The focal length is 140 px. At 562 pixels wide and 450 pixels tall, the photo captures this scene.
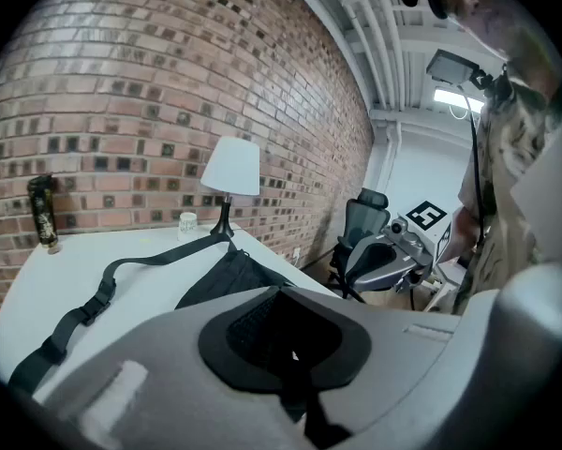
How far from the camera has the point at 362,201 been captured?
1.33m

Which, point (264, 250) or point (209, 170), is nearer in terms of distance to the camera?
point (209, 170)

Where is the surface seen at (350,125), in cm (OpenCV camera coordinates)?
(77.6, -108.8, 126.6)

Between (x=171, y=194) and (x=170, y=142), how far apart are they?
0.19m

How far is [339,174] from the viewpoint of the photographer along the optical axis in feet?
4.83

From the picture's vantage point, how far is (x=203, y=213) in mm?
563

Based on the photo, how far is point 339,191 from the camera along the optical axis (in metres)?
1.65

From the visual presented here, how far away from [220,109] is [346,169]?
5.074 feet

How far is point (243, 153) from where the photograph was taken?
412 millimetres

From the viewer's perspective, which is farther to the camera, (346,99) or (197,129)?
(346,99)

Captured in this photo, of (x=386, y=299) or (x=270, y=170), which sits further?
(x=386, y=299)

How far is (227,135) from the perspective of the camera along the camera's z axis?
49.6 cm

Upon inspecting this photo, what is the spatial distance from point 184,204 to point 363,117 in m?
2.29

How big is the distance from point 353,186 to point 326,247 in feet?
3.42

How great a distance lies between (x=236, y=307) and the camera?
7.4 centimetres

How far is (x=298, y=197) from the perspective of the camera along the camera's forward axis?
1039 millimetres

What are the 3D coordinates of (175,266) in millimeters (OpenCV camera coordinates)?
(-275, 112, 312)

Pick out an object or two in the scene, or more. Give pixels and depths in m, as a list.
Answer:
- bag (223, 277): 0.287 m
- office chair (373, 217): 1.349 m
